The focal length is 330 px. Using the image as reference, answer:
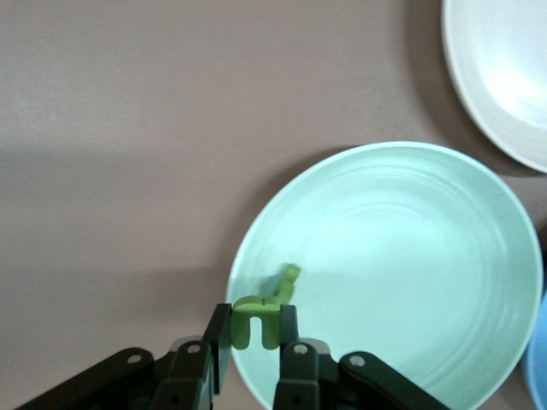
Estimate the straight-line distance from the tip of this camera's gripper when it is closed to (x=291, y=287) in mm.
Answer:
45

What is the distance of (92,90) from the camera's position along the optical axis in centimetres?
18.6

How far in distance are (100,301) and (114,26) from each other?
163mm

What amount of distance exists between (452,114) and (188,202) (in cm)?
17.4

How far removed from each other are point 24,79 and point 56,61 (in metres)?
0.021

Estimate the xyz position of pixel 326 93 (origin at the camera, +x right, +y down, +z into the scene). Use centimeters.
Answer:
(3.0, -6.9, 19.8)

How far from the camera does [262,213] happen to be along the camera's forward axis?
178 mm

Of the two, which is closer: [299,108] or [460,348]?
[299,108]

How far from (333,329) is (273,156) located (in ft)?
0.392

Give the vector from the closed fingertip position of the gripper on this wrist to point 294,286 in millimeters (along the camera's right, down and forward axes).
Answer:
(22, -13, 44)

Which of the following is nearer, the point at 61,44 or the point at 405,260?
the point at 61,44

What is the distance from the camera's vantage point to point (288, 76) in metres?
0.194

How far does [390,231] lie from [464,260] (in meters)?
0.056

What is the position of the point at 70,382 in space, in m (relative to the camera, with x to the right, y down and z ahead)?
(-0.065, 0.054, 0.103)

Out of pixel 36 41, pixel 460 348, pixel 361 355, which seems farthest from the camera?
pixel 460 348

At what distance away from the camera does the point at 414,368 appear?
0.751ft

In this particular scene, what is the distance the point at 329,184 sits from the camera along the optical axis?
0.197 metres

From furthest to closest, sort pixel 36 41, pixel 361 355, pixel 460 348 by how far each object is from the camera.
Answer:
pixel 460 348, pixel 36 41, pixel 361 355

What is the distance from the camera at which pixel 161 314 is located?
0.212m

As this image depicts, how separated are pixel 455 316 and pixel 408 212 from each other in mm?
83

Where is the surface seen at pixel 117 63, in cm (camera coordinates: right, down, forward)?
(-8.9, -8.2, 18.4)

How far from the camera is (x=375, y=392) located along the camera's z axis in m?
0.096

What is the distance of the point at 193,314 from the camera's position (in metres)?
0.214

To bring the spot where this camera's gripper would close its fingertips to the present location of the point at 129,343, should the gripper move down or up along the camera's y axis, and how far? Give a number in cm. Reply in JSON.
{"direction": "down", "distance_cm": 2.6}

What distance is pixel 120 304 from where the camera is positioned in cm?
20.9

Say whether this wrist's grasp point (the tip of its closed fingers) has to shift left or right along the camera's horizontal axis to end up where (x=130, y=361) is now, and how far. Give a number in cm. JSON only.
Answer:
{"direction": "left", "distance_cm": 3.9}
